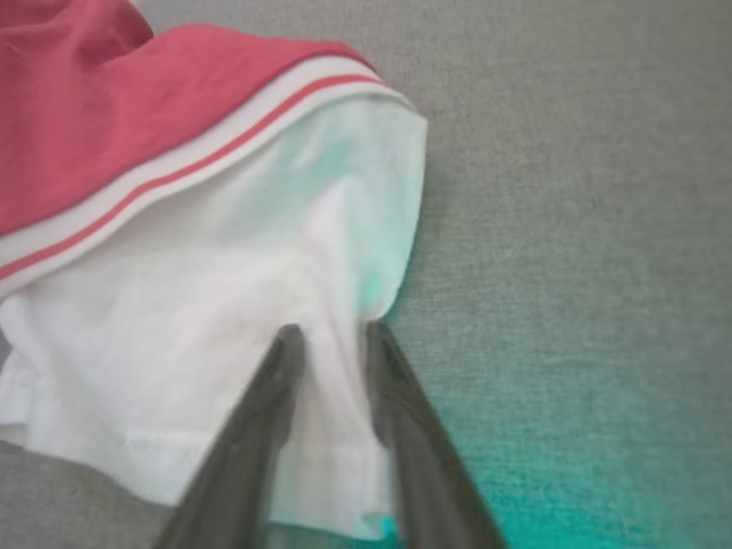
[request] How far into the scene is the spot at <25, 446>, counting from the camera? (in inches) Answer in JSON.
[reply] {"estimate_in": 3.6}
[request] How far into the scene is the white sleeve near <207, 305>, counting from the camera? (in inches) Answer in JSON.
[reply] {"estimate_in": 3.9}
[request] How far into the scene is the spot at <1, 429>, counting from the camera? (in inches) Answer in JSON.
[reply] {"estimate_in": 3.6}
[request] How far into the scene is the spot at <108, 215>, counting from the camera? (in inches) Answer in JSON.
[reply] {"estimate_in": 4.1}
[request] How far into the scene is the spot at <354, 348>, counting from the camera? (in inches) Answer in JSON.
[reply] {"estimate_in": 3.6}
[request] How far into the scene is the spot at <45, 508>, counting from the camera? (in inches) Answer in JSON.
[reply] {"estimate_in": 3.3}
